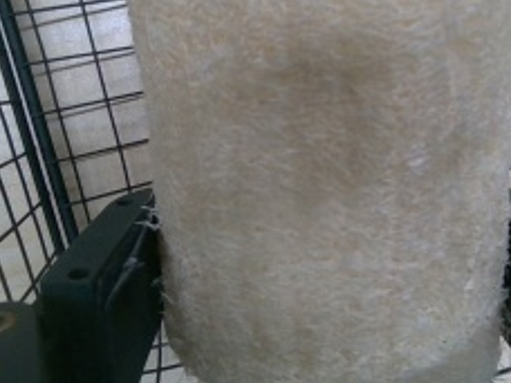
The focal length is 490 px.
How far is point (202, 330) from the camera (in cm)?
7.6
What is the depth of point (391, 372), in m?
0.071
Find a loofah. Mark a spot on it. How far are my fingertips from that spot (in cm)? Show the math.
Where the fingertips would meet: at (317, 220), depth ≈ 11.4 cm
Loofah: at (328, 164), depth ≈ 6.2 cm
Ahead = object depth − fingertip depth = 6.2 − 11.4 = -5.2 cm
Right of the fingertips ≈ -0.3 cm
Down from the fingertips ≈ -1.1 cm
Straight-line distance = √(ahead² + right² + down²) = √((-5.2)² + (-0.3)² + (-1.1)²) = 5.3 cm
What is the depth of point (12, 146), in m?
0.128
